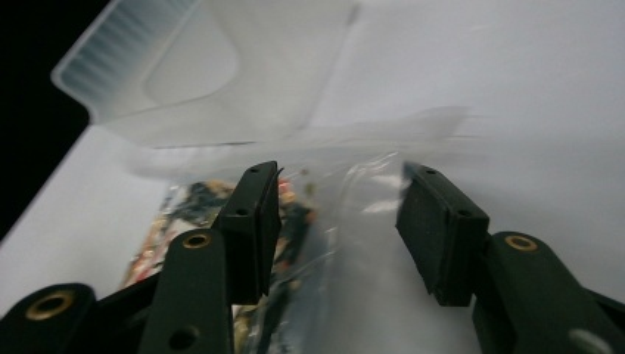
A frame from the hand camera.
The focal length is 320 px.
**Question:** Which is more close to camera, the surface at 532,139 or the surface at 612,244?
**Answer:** surface at 612,244

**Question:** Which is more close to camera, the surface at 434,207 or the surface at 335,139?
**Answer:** surface at 434,207

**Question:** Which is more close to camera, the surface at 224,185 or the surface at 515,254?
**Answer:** surface at 515,254

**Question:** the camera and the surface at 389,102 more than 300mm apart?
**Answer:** Nope

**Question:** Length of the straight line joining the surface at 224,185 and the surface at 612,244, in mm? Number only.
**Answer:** 169

